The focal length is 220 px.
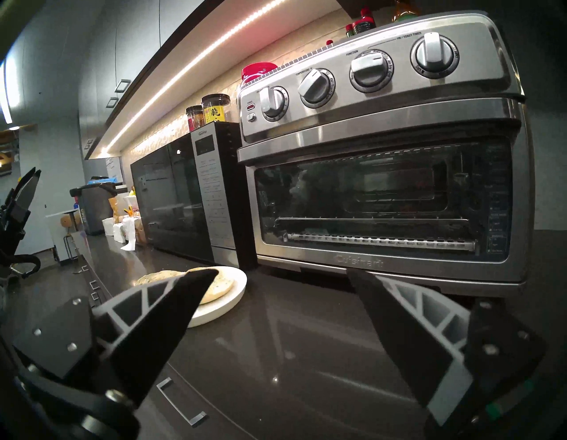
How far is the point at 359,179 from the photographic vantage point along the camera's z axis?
271 mm

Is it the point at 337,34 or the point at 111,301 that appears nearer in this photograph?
the point at 111,301

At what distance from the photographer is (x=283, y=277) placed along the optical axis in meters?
0.41

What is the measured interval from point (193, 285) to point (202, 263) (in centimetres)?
47.0

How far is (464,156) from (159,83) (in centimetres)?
102.1

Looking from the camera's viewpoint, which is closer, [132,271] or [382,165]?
[382,165]

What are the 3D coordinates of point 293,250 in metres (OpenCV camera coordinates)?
(0.020, 0.058, 0.345)

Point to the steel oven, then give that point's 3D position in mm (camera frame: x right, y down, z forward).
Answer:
(383, 160), at (122, -64, 246)

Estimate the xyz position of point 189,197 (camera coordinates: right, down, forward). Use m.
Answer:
(-0.211, -0.041, 0.490)

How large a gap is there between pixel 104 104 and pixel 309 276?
1320 millimetres

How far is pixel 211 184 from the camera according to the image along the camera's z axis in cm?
42.6

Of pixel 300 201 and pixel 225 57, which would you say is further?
pixel 225 57

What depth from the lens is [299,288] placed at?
35.8 cm

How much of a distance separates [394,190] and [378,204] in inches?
1.02

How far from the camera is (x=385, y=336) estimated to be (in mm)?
79

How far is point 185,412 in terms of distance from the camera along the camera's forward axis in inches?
9.72

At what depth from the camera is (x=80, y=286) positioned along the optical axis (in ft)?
8.16

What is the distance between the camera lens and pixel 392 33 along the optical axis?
0.20 metres
